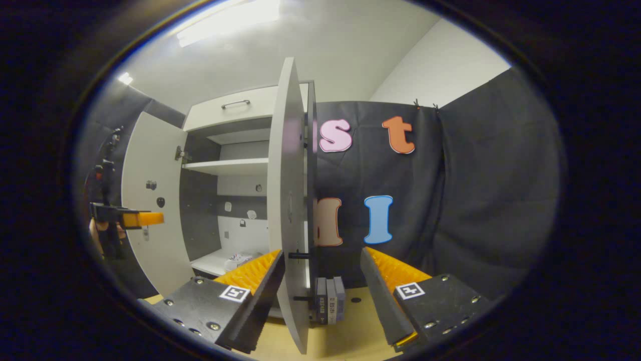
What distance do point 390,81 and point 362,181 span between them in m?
1.889

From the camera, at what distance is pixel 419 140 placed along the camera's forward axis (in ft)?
2.572

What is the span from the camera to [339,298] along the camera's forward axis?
404 millimetres

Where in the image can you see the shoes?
(239, 259)

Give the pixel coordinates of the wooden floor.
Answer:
[350, 336]

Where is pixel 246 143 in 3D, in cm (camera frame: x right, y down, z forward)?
(-37.3, -22.9, 71.0)

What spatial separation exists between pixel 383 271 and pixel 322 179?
72.6cm

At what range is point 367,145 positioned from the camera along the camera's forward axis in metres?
0.822

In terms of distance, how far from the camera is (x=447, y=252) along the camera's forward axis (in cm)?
59.5

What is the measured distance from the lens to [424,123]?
2.606 feet

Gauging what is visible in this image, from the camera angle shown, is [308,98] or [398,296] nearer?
[398,296]

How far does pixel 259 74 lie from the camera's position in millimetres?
1475

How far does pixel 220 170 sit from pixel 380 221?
798 millimetres

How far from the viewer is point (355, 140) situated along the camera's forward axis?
0.836 m

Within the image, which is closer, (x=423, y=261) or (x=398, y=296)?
(x=398, y=296)

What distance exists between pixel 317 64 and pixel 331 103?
3.938 feet

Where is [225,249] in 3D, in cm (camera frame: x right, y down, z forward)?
(-48.2, 37.0, 64.2)

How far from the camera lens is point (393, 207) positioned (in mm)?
769
